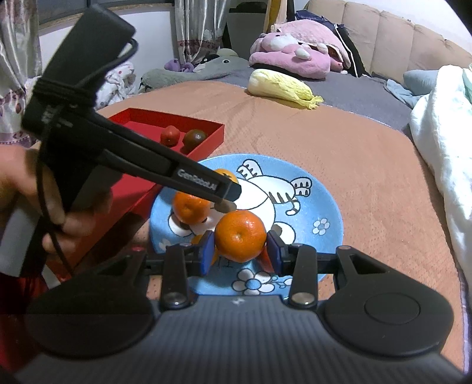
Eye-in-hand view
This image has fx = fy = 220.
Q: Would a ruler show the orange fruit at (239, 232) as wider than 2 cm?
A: Yes.
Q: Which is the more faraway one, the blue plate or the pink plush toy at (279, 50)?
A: The pink plush toy, it's more distant.
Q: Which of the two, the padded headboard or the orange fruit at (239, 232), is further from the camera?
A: The more distant is the padded headboard.
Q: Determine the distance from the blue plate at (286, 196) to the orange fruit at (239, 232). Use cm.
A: About 15.4 cm.
